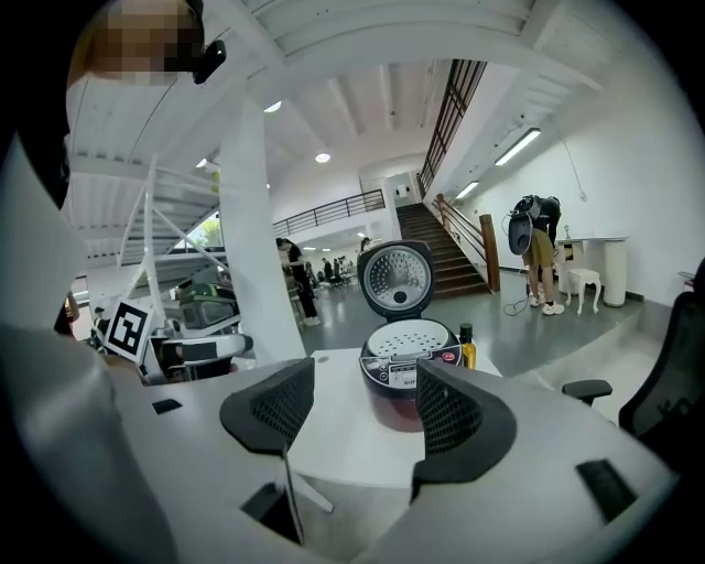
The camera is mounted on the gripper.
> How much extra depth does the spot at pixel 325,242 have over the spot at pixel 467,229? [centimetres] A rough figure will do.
365 centimeters farther.
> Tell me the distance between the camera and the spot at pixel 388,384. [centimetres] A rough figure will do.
I'd say 27 centimeters.
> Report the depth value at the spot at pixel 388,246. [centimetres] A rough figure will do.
54 centimeters.
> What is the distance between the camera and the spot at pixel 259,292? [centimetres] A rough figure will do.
84 centimeters or so.
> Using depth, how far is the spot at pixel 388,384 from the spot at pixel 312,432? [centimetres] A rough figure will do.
~34 centimeters
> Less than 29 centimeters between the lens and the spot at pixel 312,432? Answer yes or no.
no
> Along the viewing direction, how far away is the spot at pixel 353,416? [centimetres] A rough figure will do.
Close to 42 centimeters.
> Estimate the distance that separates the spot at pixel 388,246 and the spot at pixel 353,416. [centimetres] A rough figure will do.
About 55 centimeters apart.
